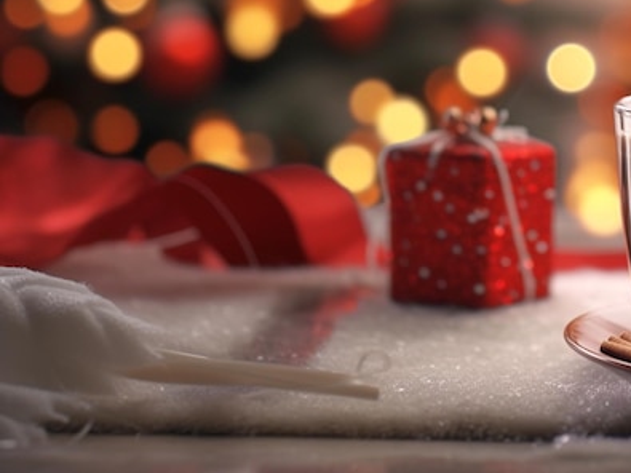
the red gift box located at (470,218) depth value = 0.891 m
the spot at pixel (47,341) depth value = 0.719 m
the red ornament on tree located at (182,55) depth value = 1.634 m
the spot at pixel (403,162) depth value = 0.903 m
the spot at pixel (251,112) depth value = 1.615 m
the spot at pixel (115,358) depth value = 0.725 m
